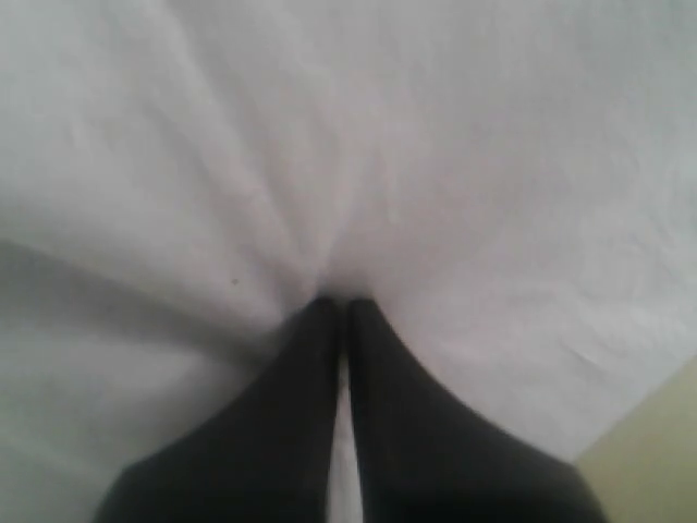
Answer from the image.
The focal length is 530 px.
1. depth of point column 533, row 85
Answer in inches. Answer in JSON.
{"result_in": 5.0}
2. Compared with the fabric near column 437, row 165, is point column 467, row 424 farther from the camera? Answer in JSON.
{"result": false}
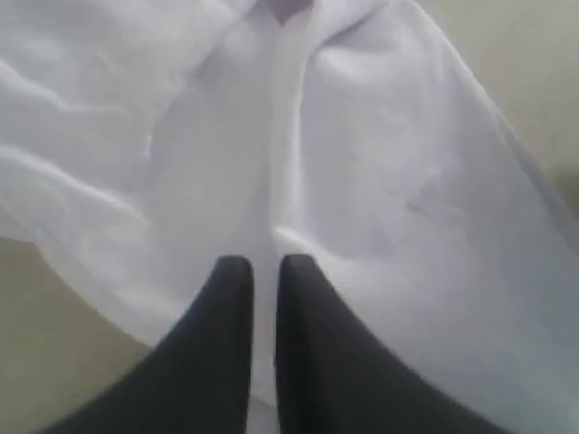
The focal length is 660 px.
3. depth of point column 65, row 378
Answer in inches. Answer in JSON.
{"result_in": 8.2}
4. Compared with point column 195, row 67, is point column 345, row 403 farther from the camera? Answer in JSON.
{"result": false}
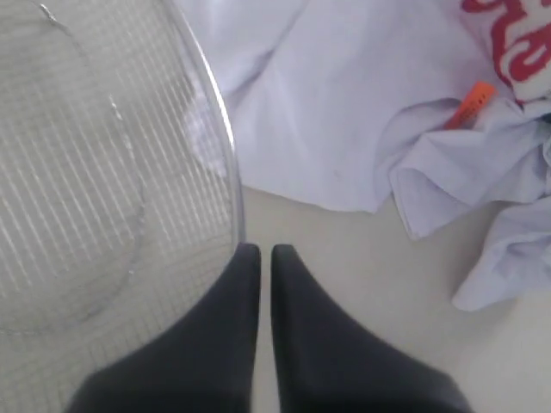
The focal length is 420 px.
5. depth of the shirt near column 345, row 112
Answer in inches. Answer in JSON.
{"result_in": 12.8}
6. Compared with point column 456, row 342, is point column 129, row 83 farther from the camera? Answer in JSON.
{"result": false}
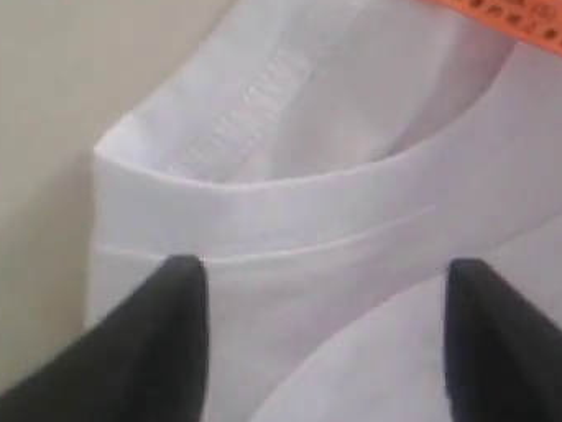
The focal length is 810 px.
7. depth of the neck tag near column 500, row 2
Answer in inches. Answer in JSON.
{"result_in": 7.3}
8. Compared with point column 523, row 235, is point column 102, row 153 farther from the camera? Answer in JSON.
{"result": false}
